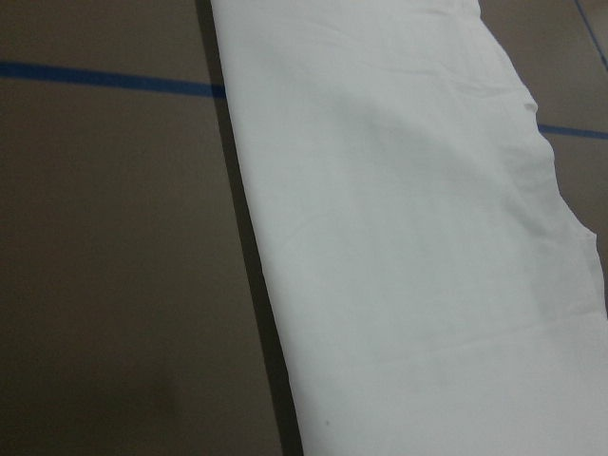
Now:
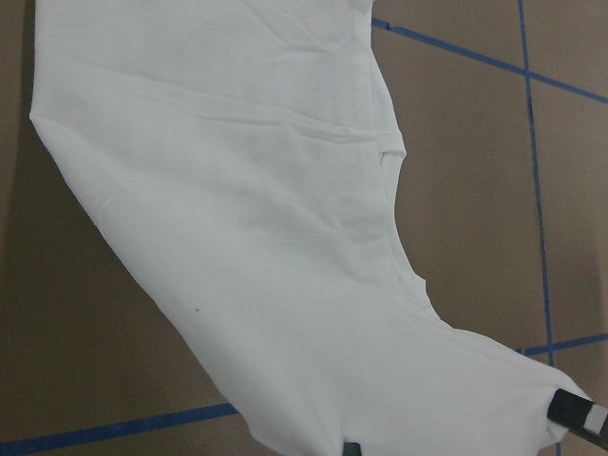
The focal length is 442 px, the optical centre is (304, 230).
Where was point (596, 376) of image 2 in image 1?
out of view
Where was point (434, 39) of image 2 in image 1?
[554, 130]
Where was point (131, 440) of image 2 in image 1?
out of view
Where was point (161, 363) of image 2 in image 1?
out of view
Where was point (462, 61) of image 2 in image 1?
[581, 147]
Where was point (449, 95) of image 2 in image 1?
[584, 186]
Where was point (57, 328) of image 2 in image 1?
out of view
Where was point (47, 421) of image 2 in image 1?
out of view
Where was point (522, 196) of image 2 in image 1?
out of view
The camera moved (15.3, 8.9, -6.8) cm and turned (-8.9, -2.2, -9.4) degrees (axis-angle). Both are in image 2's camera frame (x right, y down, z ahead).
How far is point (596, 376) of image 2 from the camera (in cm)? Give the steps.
In image 1: out of view, so can't triangulate
Depth ≈ 59.3 cm
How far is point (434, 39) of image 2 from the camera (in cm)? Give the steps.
In image 1: (554, 130)
Lens distortion: small
Without the rotation = (554, 130) rotated by (8.9, 2.2, 9.4) degrees = (608, 99)
Shift in x = 608 − 434 = 174 px
Pixels from centre = 608 − 304 = 304 px
Depth = (focal length × move right − pixels from centre × move ahead) / shift = (442 × 15.3 − 304 × (-6.8)) / 174 = (6762.6 − (-2067.2)) / 174 = 8829.8 / 174 = 50.7 cm
